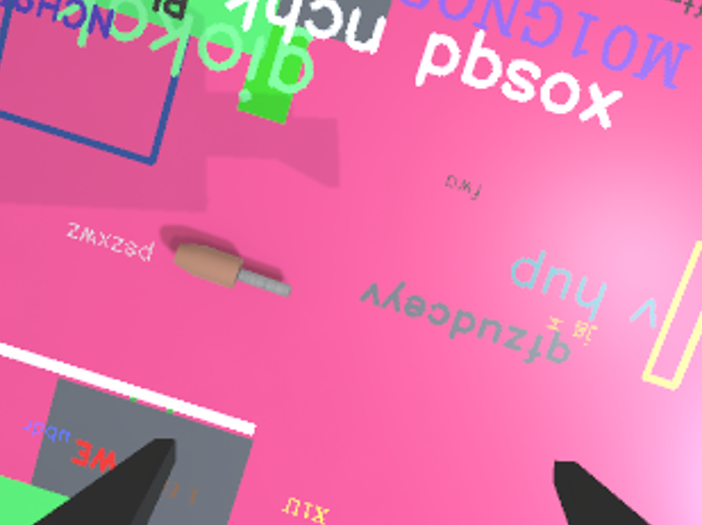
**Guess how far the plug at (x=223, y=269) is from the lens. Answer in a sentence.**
From where the picture was taken, the plug at (x=223, y=269) is about 24.1 centimeters away.

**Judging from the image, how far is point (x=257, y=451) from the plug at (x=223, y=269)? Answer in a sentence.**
Measured point to point, point (x=257, y=451) and the plug at (x=223, y=269) are 6.8 centimeters apart.

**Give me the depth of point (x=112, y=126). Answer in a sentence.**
From the lens, point (x=112, y=126) is about 24.0 centimeters away.

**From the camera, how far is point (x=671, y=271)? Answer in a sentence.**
The estimated depth of point (x=671, y=271) from the camera is 24.5 centimeters.

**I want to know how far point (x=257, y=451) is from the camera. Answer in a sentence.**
Measured from the camera, point (x=257, y=451) is 26.9 centimeters away.

